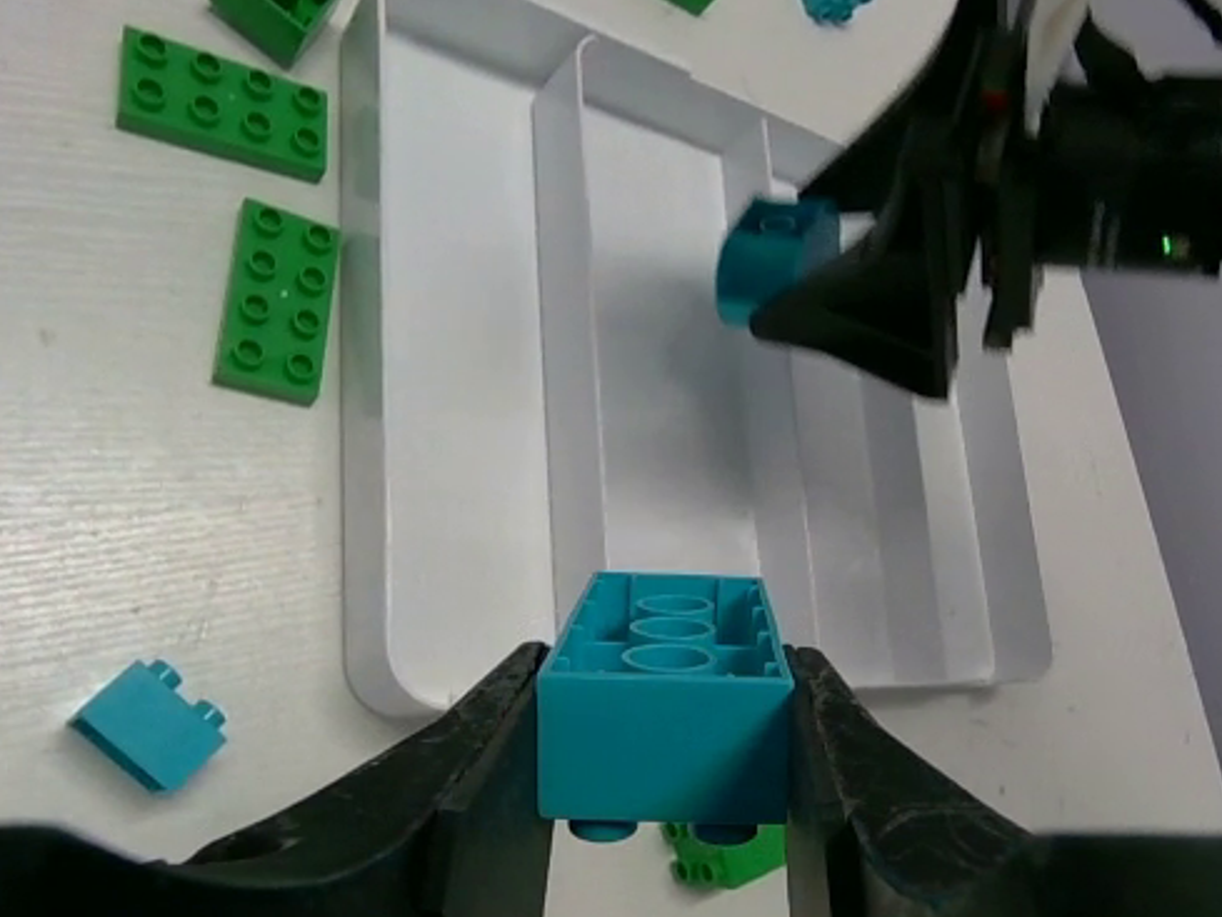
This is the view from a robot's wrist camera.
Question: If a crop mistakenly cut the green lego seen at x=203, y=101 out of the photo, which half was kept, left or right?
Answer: right

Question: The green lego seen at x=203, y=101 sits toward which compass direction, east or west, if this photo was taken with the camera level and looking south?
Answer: east

